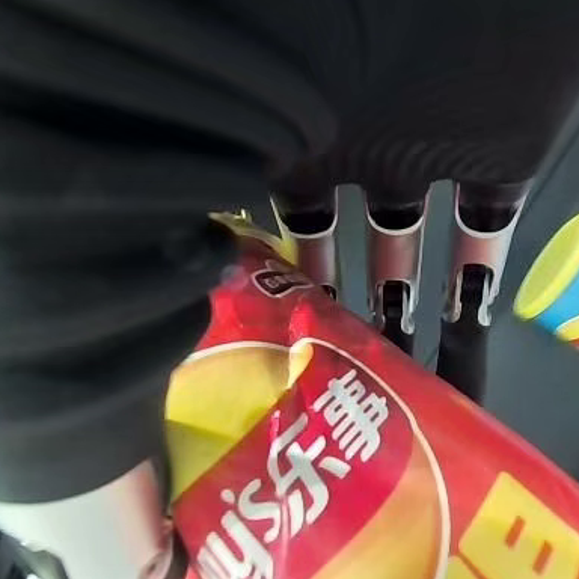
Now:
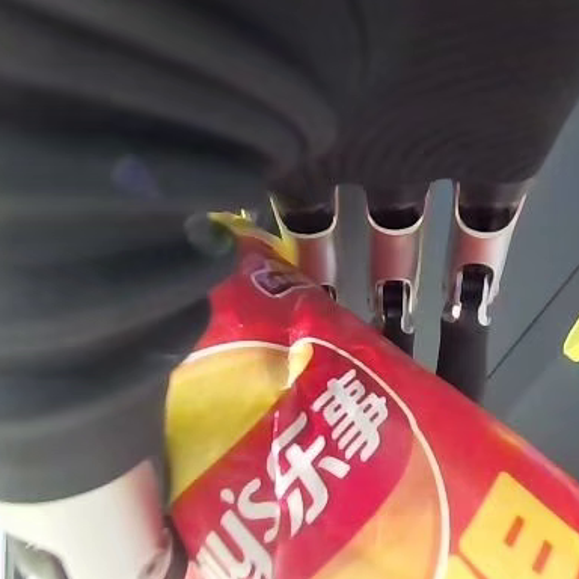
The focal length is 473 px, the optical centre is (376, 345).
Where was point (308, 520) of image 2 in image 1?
moved
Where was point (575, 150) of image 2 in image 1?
hidden
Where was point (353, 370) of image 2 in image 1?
moved
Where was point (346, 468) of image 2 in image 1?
moved
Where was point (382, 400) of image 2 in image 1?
moved
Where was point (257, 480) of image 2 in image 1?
moved
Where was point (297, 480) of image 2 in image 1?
moved
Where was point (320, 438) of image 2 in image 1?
moved
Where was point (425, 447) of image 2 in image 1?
moved
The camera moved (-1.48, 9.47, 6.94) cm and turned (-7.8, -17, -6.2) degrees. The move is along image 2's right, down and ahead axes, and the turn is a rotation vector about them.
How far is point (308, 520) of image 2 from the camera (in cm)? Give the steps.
Same point in image 1: it moved, so can't triangulate
Depth ≈ 7.7 cm
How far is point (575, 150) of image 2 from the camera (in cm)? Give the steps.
Same point in image 1: hidden, so can't triangulate
Depth ≈ 40.4 cm
